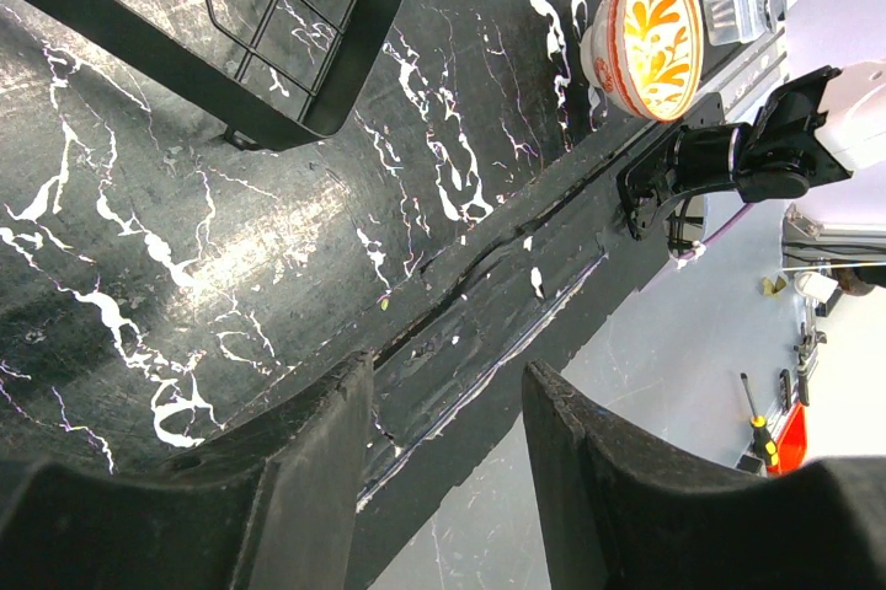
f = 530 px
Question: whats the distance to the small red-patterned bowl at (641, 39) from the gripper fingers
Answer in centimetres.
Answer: Distance is 39.5cm.

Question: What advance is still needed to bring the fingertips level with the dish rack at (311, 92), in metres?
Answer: 0.154m more.

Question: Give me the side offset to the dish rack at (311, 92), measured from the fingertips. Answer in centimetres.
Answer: About 6.5cm to the left, I think.

